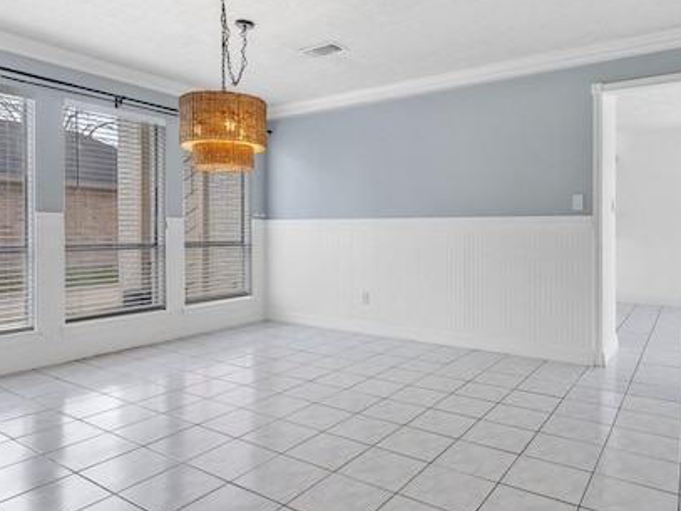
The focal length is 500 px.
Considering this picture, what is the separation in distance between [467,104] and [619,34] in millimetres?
1367

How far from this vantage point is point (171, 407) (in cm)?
326

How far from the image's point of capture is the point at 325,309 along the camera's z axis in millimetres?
5768

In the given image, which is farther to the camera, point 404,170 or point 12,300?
point 404,170

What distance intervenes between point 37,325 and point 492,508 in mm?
3792

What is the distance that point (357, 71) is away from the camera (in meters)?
4.63

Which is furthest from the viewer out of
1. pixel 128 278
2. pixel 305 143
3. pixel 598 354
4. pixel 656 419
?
pixel 305 143

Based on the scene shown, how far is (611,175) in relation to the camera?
4.31 metres

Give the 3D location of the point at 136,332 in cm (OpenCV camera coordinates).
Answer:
(-193, 73, 490)

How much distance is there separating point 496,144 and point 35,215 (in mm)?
3944

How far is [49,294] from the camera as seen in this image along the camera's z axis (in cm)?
426

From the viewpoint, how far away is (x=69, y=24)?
3.68 metres

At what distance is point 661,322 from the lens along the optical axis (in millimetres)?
5873

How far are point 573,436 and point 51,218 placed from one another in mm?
4162

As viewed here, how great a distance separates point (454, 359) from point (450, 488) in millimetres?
2173

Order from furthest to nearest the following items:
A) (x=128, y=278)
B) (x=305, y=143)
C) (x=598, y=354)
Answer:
(x=305, y=143)
(x=128, y=278)
(x=598, y=354)

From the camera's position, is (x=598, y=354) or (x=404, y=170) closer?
(x=598, y=354)

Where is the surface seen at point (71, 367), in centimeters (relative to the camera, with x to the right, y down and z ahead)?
(-219, 91, 424)

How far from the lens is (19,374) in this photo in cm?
405

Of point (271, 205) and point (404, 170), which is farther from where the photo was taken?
point (271, 205)

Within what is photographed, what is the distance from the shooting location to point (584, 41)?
12.5 ft

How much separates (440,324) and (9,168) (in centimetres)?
392

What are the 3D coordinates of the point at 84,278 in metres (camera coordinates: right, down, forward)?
(-2.25, 0.20, 4.54)
